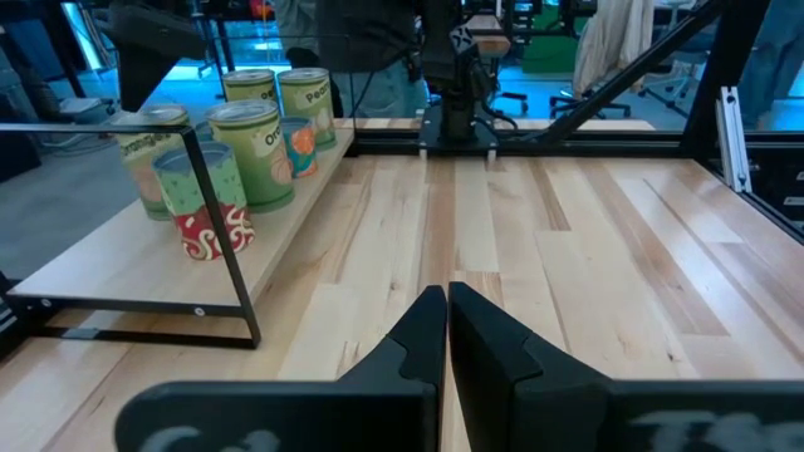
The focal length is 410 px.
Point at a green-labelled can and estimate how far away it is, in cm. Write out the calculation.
Position in the image: (249, 82)
Opposite edges: (224, 85), (274, 85)
Span in pixels = 274 − 224 = 50 px
Actual span ≈ 5.8 cm
Distance = focal length × actual span / span in pixels = 410 × 5.8 / 50 = 47.6 cm
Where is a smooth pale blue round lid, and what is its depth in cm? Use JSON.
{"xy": [171, 162], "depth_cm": 32.2}
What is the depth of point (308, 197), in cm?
45.0
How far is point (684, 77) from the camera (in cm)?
339.3
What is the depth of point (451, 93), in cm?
61.4
